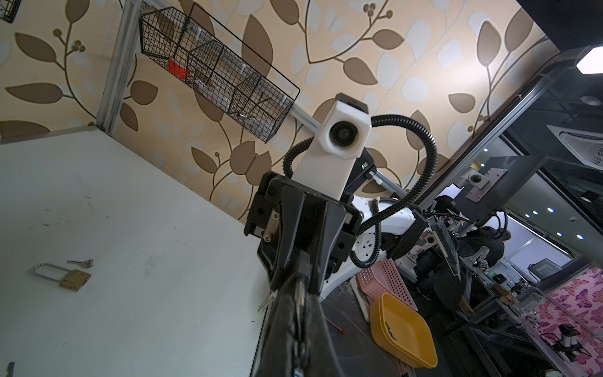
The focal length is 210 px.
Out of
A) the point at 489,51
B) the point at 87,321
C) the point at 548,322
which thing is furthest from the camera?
the point at 548,322

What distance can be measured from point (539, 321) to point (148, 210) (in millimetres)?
3732

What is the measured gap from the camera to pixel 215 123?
0.711 metres

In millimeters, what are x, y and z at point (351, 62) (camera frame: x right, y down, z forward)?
(147, -343, 610)

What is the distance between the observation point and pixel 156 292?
0.438m

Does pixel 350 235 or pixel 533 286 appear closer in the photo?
pixel 350 235

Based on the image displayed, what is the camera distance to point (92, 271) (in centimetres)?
39.9

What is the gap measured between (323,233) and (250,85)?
59.9cm

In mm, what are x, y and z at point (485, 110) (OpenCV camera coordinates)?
(554, -220, 630)

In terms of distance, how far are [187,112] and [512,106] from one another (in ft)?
3.251

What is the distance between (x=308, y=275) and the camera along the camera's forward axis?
11.0 cm

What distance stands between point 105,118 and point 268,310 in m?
0.779

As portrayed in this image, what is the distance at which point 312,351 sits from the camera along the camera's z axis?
0.064m

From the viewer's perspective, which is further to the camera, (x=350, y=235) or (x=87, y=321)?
(x=87, y=321)

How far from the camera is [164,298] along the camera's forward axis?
0.438m

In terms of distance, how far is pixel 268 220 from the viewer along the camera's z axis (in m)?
0.199

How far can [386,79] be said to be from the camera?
62.0cm
